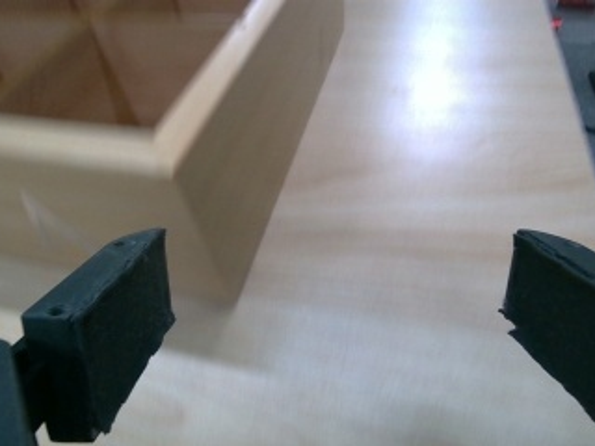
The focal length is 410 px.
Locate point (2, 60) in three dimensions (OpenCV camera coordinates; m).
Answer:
(-0.143, -0.079, 0.197)

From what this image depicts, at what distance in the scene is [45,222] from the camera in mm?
146

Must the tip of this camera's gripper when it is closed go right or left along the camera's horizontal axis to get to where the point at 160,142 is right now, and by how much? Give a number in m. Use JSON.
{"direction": "left", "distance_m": 0.048}

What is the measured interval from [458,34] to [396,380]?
9.42 inches

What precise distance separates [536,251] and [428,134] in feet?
0.467

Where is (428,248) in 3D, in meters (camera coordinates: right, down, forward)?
(0.055, 0.011, 0.169)

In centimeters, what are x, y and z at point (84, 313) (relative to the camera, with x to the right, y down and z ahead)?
(-3.3, 1.4, 6.2)

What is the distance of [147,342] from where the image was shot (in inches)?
3.31

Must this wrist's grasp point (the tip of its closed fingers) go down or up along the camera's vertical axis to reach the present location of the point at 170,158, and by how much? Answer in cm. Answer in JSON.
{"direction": "up", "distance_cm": 2.3}

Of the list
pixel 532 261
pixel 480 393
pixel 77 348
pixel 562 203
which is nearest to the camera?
pixel 77 348

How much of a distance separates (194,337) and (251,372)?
2.7 cm

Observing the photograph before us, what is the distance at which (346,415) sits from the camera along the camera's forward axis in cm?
13.3

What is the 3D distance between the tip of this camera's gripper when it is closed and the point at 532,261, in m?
0.048

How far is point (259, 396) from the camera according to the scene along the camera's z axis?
139 millimetres

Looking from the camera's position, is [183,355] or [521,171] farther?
[521,171]

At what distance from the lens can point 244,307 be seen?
0.528 ft

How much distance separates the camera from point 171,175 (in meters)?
0.106

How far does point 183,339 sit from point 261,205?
62mm

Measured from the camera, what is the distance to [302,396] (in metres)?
0.138

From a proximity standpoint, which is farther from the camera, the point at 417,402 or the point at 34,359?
the point at 417,402

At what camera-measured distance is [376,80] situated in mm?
248

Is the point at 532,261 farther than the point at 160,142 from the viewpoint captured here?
No

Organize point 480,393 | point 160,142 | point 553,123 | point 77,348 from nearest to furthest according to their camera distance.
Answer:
point 77,348, point 160,142, point 480,393, point 553,123

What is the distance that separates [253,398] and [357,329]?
44 millimetres

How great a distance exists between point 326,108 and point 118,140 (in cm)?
14.6

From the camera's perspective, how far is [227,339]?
0.153 m

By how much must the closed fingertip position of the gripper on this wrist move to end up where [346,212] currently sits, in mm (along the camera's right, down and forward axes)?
(12, -11, 73)
